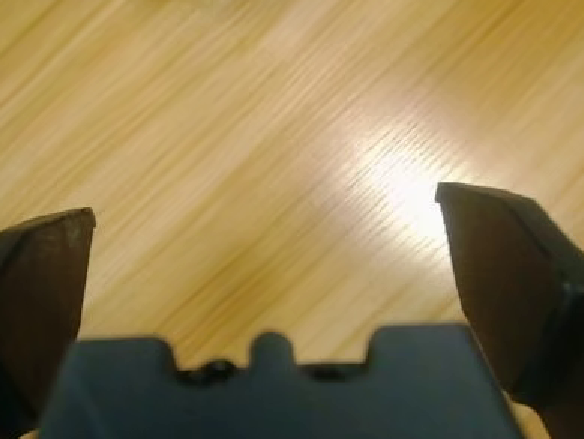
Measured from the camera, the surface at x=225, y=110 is 0.213 m away.
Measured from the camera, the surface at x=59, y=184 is 0.200 m away.
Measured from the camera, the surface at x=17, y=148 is 0.198 m away.
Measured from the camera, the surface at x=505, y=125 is 0.232 m away.
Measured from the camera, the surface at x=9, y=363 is 0.078 m away.
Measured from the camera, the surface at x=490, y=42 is 0.233 m away.
